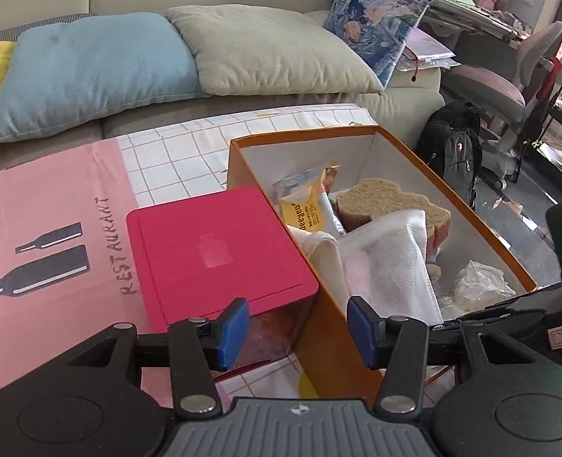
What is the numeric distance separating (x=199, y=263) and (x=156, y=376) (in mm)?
133

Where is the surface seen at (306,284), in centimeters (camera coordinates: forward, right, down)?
(23.4, 1.7, 3.9)

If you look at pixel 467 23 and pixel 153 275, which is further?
pixel 467 23

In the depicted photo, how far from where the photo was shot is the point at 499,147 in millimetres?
1385

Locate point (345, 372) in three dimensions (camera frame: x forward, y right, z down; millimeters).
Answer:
(233, 47, 107)

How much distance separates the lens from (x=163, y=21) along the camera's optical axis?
2.139 feet

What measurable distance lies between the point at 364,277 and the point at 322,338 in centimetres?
7.3

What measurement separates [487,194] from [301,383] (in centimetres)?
139.6

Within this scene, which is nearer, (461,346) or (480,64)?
(461,346)

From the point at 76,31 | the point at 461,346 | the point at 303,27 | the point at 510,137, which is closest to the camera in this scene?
the point at 461,346

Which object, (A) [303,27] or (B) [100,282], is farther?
(A) [303,27]

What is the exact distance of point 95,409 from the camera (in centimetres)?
5.4

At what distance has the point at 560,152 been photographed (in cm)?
156.7

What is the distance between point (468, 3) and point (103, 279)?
5.475 ft

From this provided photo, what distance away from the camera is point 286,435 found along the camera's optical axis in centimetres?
5.2

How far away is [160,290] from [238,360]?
0.10 metres

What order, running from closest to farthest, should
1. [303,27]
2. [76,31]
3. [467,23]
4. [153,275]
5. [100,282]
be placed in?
[153,275], [100,282], [76,31], [303,27], [467,23]

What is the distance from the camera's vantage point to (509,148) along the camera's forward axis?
1.36m

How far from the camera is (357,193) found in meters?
0.36

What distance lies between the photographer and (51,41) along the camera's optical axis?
0.51 meters

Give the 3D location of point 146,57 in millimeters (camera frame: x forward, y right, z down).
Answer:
(536, -251, -312)

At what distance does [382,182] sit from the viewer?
0.37 metres

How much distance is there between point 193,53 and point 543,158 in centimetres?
189.2
